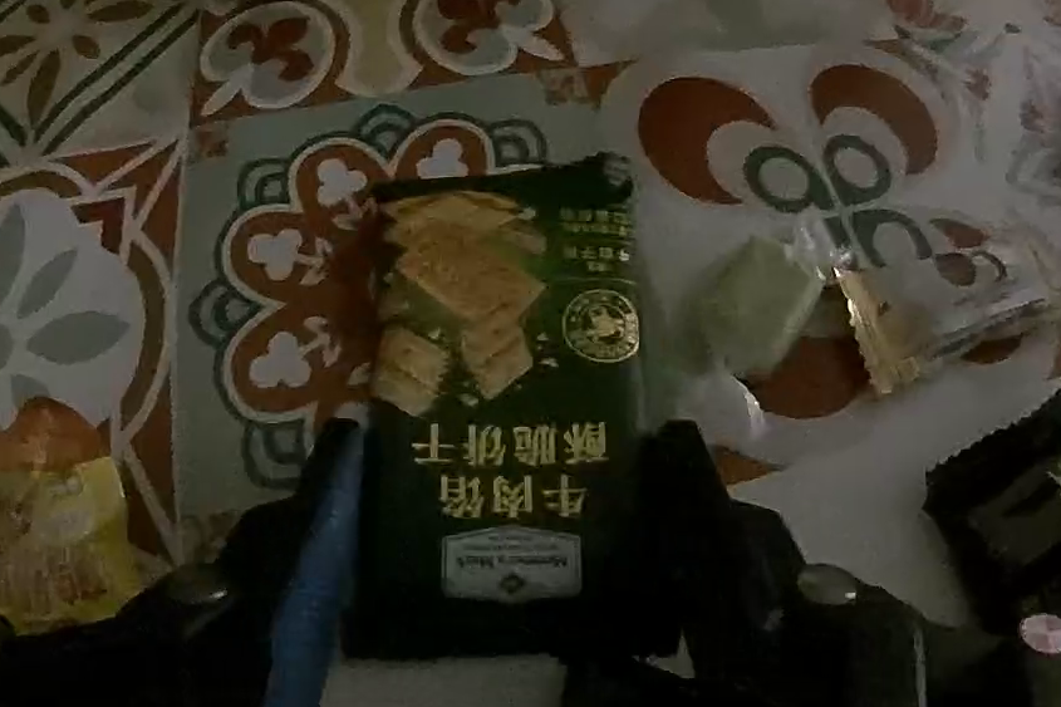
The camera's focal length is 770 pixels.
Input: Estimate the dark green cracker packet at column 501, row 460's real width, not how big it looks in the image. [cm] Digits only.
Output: 4.2
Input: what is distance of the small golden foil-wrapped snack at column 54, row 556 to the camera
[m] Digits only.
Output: 0.096
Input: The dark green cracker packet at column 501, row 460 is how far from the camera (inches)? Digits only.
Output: 4.5
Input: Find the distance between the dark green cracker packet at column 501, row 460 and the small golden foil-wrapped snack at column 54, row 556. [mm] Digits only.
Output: 72
